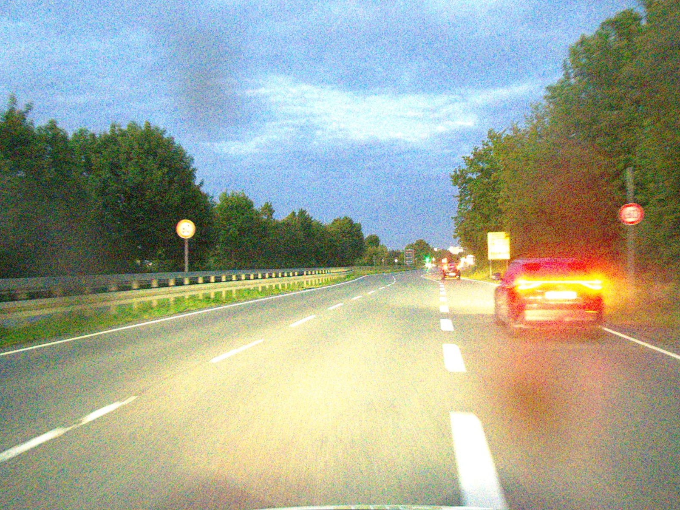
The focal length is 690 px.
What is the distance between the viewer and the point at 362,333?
48.1 ft

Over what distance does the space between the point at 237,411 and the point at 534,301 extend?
7254 mm

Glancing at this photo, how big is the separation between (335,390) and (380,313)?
39.7 feet

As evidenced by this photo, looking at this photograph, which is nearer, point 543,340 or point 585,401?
point 585,401

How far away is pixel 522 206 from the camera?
5195 centimetres

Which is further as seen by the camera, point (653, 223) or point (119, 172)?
point (119, 172)

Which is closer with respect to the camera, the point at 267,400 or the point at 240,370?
the point at 267,400

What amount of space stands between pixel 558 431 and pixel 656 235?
21.4 m

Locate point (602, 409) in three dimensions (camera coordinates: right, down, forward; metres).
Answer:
(2.72, 1.53, 7.09)

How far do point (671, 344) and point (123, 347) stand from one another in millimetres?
10014

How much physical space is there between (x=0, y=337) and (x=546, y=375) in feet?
33.6

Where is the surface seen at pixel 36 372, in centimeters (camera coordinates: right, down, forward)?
(-416, 154, 950)

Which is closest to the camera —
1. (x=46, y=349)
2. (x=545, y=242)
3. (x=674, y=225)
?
(x=46, y=349)

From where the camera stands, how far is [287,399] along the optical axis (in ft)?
25.0

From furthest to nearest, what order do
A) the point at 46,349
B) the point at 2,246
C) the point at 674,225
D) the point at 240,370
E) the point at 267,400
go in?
the point at 2,246 > the point at 674,225 > the point at 46,349 > the point at 240,370 > the point at 267,400

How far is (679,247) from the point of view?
2097 cm

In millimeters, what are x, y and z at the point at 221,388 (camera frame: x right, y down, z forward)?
(-1438, 1537, 8346)

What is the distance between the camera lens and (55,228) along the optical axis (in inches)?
1730

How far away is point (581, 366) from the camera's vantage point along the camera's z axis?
33.2ft

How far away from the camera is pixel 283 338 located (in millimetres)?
13737

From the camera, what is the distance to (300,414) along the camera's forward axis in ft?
22.3

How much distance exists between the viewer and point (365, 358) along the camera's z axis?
10853 millimetres

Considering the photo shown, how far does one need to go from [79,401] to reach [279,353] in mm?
4281
